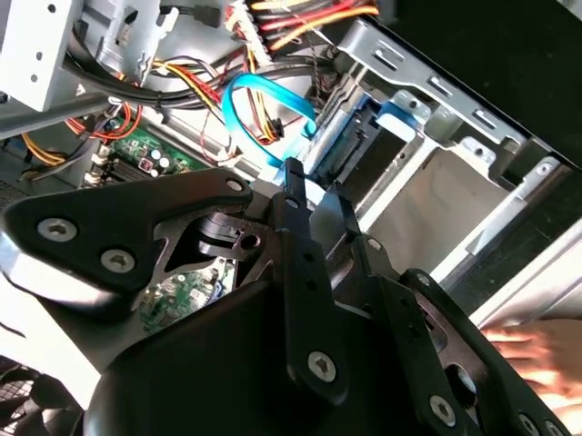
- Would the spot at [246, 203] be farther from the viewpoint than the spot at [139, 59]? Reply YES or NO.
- NO
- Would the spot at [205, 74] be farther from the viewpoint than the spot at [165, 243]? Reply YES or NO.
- YES
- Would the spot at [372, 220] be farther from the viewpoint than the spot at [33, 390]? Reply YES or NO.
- NO
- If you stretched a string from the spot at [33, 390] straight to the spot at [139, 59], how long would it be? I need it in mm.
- Best guess: 290 millimeters.
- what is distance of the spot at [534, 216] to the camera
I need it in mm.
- The spot at [534, 216] sits about 148 millimeters away.
